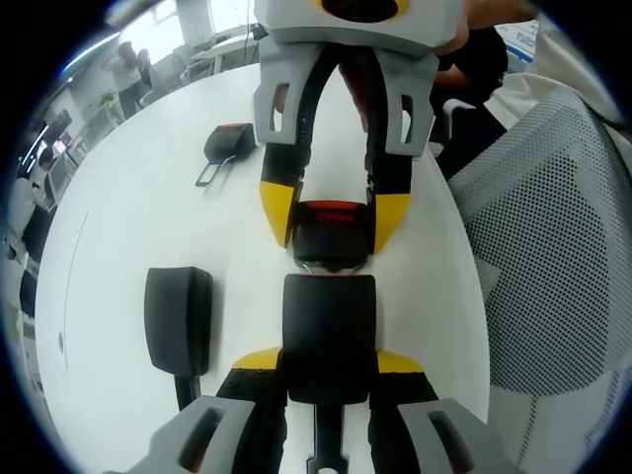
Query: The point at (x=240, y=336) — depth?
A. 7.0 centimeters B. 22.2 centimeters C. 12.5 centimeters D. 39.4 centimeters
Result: C.
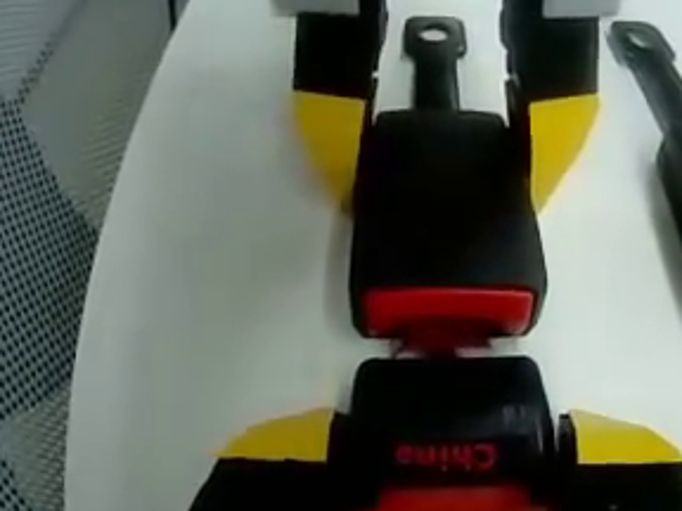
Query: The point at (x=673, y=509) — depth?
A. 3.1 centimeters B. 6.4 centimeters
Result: B.
